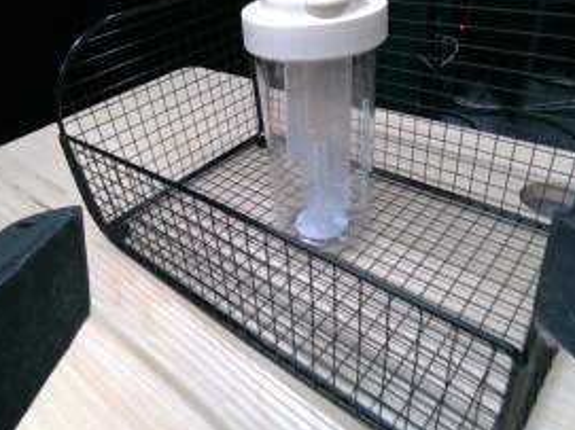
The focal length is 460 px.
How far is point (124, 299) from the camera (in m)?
0.33
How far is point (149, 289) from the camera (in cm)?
33.4
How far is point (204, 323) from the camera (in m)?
0.30
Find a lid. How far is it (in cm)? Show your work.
Location: (317, 20)
Edge pixels: (242, 18), (387, 18)
Apparent span = 387 - 242 = 145 px
Actual span: about 7.9 cm
Depth = focal length * actual span / apparent span = 460 * 7.9 / 145 = 25.1 cm
